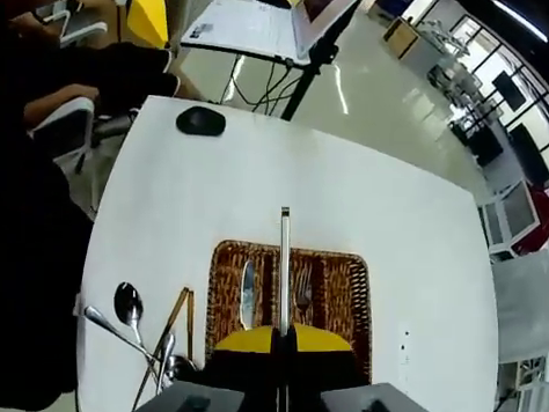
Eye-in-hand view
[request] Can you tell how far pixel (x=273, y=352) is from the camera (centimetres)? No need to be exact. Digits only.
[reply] 8
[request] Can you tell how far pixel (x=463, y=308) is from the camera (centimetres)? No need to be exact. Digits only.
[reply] 50
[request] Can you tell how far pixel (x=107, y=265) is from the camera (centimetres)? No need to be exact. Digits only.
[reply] 30
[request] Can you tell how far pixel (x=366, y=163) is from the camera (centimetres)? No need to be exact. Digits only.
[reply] 59
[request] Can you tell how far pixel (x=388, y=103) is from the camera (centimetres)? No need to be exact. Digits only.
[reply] 257
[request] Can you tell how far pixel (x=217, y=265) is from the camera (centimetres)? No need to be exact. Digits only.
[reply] 35
